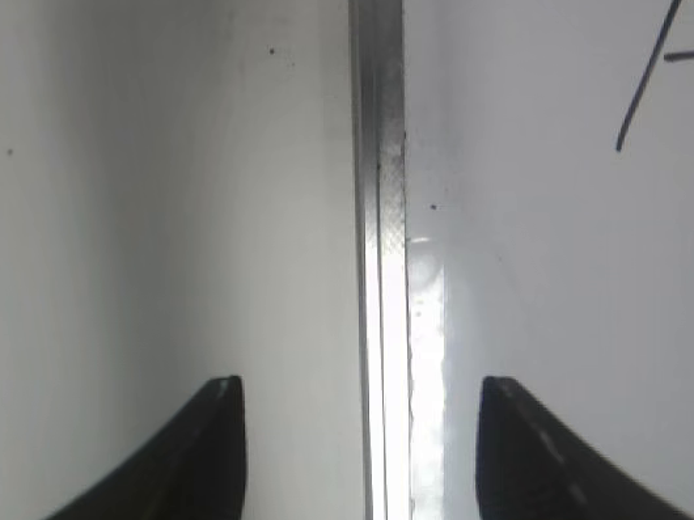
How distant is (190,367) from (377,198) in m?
0.10

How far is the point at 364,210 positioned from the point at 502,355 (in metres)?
0.08

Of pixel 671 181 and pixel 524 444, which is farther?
pixel 671 181

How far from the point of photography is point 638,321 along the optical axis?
0.27 metres

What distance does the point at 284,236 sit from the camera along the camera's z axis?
0.26m

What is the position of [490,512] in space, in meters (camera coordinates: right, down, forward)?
(0.024, 0.043, 0.110)

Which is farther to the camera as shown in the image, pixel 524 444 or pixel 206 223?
pixel 206 223

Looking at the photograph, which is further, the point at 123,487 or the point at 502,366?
the point at 502,366

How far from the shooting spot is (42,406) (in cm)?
26.9

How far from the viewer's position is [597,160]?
0.834 ft

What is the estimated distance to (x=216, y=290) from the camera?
262 millimetres

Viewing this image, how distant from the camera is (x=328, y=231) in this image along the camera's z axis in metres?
0.26

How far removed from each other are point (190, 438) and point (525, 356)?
0.664 ft

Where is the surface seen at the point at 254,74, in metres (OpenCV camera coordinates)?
(-0.035, -0.071, 0.245)

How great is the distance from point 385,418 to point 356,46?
151 millimetres

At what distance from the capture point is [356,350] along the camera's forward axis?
270 millimetres

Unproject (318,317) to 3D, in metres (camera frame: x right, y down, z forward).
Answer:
(-0.012, 0.024, 0.265)

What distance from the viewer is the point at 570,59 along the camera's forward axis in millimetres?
246

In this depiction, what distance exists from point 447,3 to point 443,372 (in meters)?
0.15

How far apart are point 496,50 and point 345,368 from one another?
0.14m

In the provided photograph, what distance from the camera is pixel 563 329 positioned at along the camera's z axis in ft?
0.88
